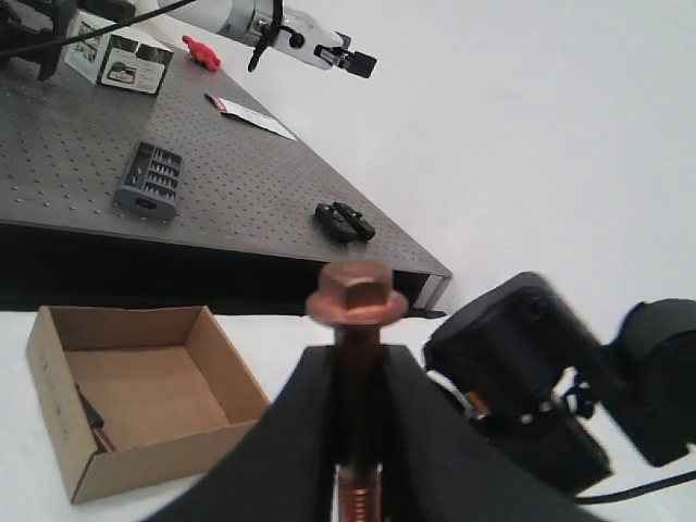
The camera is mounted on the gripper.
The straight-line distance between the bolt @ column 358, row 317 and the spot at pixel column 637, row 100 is 0.81 meters.
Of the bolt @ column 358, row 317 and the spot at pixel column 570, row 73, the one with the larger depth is the spot at pixel column 570, row 73.
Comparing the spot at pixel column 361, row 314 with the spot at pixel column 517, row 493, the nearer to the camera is the spot at pixel column 517, row 493.
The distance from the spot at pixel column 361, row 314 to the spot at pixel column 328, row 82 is 1.24 meters.
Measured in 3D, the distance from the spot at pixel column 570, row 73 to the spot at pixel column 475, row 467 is 0.88 meters.
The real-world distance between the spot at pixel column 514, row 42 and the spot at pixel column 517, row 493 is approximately 0.96 meters.
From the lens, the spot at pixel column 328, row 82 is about 1.28 meters away.
